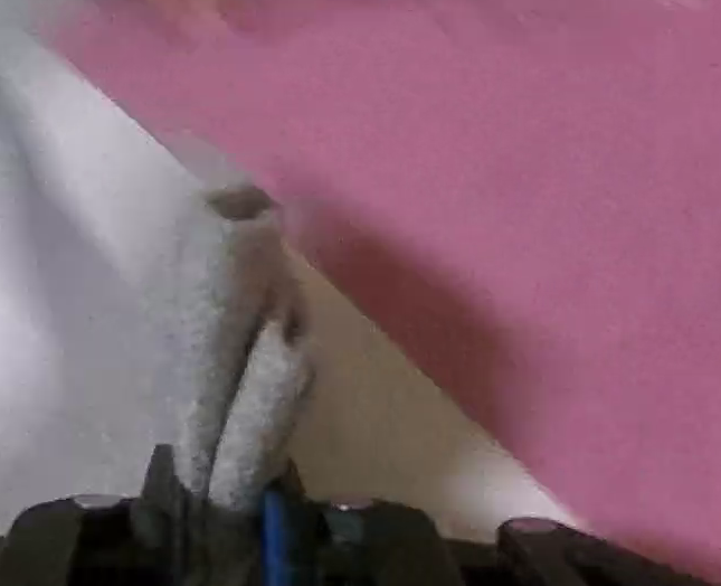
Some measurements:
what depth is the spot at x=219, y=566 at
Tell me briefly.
The camera is 124 mm from the spot at x=219, y=566.

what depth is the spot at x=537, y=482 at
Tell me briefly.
The camera is 144 mm from the spot at x=537, y=482.

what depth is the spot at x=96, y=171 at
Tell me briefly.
The camera is 413 mm from the spot at x=96, y=171.

